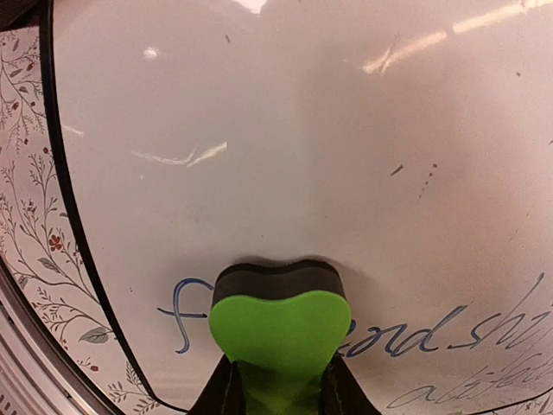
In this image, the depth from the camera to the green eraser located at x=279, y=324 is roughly 7.1 cm.
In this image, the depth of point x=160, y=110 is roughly 6.8 cm.
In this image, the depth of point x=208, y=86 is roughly 6.5 cm.
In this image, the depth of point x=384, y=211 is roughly 7.8 cm.
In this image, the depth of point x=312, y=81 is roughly 6.2 cm.
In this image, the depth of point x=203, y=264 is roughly 9.2 cm.
